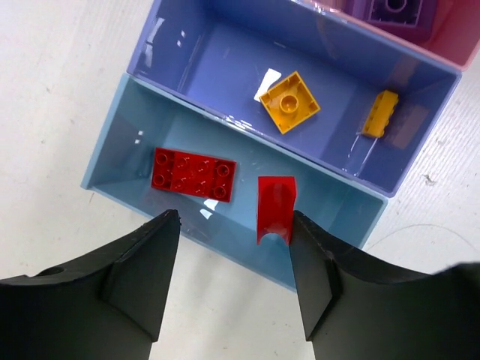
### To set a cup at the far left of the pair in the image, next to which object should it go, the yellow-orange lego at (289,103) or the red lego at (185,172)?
the red lego

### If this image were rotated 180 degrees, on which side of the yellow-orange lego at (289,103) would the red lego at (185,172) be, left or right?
right

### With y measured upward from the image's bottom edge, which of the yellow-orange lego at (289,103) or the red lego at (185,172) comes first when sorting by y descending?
the yellow-orange lego

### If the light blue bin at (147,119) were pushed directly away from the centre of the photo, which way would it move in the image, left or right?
left

